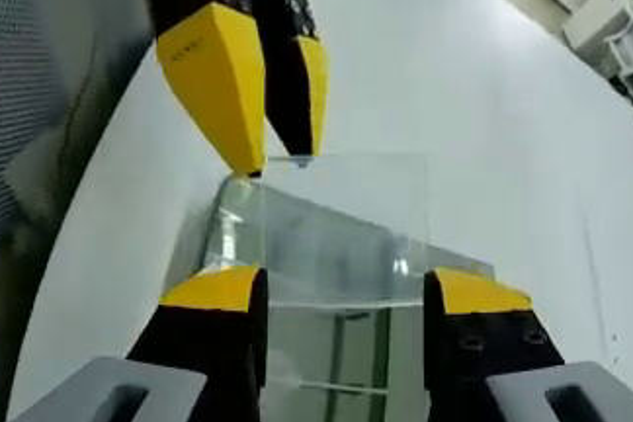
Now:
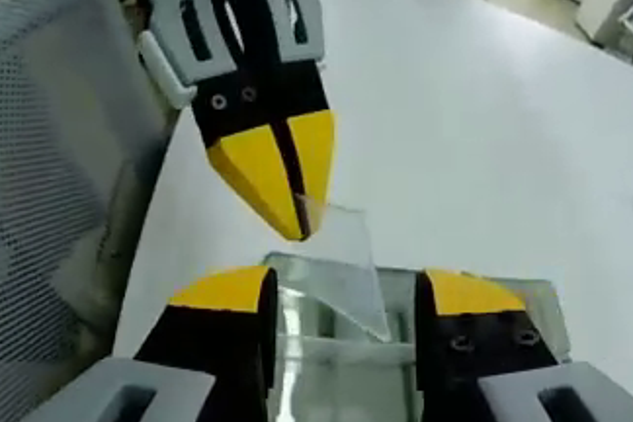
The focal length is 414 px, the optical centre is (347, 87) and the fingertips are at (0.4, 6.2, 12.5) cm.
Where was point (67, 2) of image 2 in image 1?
out of view
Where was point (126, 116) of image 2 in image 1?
[109, 15]
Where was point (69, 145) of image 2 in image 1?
[48, 31]
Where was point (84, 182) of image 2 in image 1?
[55, 75]
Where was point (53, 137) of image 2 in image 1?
[35, 17]
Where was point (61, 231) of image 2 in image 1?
[23, 122]
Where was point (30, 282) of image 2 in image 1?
out of view
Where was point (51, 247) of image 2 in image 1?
[11, 137]
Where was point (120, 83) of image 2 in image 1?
out of view
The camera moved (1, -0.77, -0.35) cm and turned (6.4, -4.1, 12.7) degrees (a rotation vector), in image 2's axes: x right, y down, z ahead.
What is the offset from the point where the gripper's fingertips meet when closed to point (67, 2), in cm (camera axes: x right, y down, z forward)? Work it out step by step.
Same point in image 1: out of view, so can't triangulate
Depth by eye ~ 20.2 cm
Right of the camera ~ -16.7 cm
Down from the camera ~ -5.0 cm
Offset = (right, down, depth) - fingertips = (-16.7, -5.0, 20.2) - (0.4, 6.2, 12.5) = (-17.1, -11.2, 7.7) cm
Between the fingers? no
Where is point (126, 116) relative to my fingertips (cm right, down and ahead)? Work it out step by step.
Same point in image 1: (109, 15)
Lens distortion: too large to triangulate
Depth by eye ~ 26.7 cm
Right of the camera ~ -15.9 cm
Down from the camera ~ 2.1 cm
Offset = (right, down, depth) - fingertips = (-15.9, 2.1, 26.7) - (0.4, 6.2, 12.5) = (-16.3, -4.1, 14.2) cm
Between the fingers? no
